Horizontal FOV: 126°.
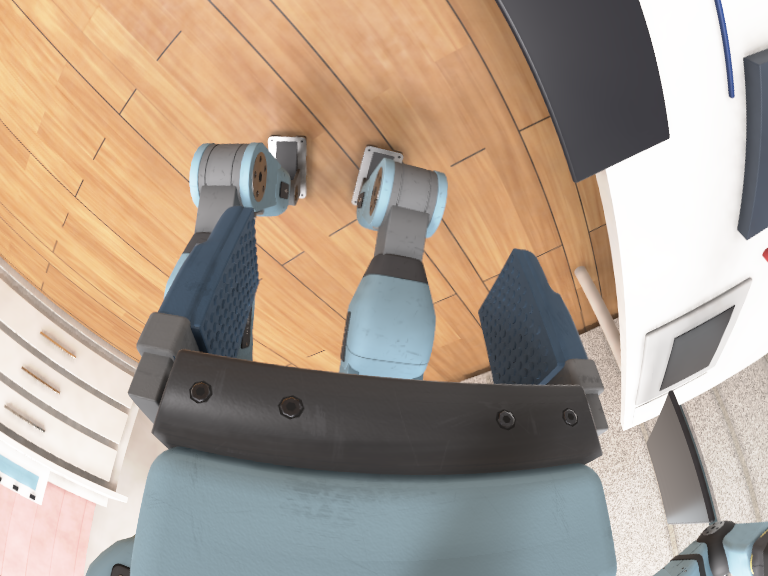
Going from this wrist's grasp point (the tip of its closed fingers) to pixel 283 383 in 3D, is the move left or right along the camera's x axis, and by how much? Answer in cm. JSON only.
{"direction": "left", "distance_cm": 1.8}

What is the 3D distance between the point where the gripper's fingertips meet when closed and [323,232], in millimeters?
1194

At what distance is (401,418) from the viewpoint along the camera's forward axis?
63mm

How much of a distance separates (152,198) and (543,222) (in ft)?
5.064

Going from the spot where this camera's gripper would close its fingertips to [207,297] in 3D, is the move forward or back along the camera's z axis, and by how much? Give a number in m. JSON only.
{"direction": "back", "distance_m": 0.050}

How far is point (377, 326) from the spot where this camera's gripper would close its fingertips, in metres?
0.390

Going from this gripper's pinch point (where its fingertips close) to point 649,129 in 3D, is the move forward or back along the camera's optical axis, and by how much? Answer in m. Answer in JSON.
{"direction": "forward", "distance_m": 0.136}

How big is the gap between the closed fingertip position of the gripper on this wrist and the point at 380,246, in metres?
0.479

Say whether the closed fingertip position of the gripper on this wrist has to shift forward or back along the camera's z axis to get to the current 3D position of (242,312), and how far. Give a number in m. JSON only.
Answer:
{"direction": "back", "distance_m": 0.018}

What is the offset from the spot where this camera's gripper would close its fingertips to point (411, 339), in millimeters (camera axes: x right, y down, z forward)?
(43, 87, 394)

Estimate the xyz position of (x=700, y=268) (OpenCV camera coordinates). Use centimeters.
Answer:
(54.3, -3.3, 42.2)

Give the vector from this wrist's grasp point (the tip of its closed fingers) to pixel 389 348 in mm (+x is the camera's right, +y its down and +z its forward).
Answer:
(10, 100, 388)

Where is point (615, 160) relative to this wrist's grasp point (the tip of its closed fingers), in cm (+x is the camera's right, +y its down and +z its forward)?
(25.0, -12.8, 16.8)

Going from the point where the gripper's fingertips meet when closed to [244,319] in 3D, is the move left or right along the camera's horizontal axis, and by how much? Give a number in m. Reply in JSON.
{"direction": "left", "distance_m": 0.048}

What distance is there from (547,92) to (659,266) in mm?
354

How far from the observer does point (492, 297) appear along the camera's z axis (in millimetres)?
138

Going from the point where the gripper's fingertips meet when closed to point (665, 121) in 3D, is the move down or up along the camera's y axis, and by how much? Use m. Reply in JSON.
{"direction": "up", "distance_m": 0.170}

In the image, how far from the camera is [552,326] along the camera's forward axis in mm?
99

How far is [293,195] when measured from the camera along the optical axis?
3.276 feet

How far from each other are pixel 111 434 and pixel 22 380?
2.250 ft
